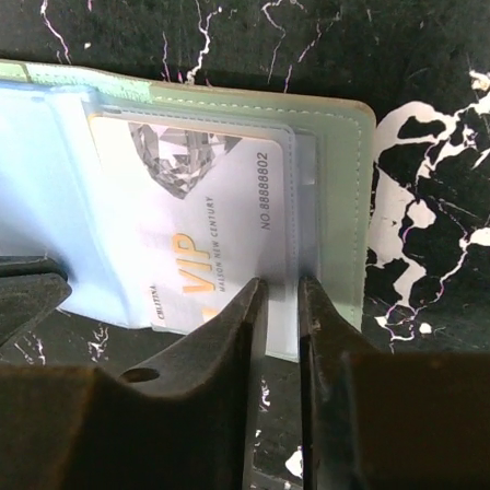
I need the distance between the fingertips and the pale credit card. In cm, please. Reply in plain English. 4.2 cm in a straight line.
